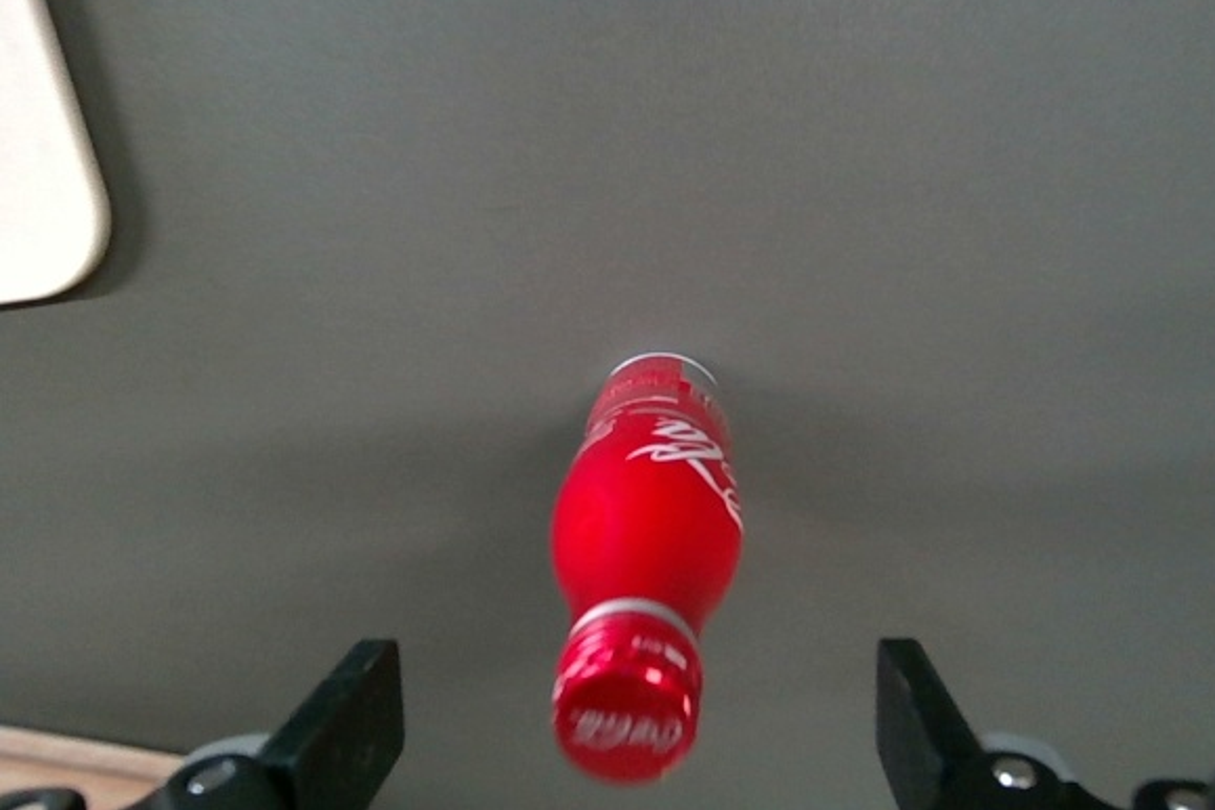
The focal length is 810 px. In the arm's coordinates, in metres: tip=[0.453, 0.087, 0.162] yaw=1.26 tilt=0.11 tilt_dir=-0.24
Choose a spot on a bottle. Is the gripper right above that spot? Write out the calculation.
Bottle: at (645, 531)
Spot straight below the gripper: (630, 654)
Error right in the picture: about 0.002 m
Error up in the picture: about 0.015 m
Picture right, in the arm's axes = (cos(yaw), sin(yaw)) = (cos(1.26), sin(1.26)) = (0.306, 0.952)
Picture up, in the arm's axes = (-sin(yaw), cos(yaw)) = (-0.952, 0.306)
Move = error right * picture right + error up * picture up = 0.002 * (0.306, 0.952) + 0.015 * (-0.952, 0.306) = (-0.014, 0.006) m
New position = tip + move = (0.453, 0.087) + (-0.014, 0.006) = (0.439, 0.093) m
Distance to move = sqrt((-0.014)^2 + 0.006^2) = 0.015 m
Lined up (within 0.02 m)? 0.015 < 0.02, so yes
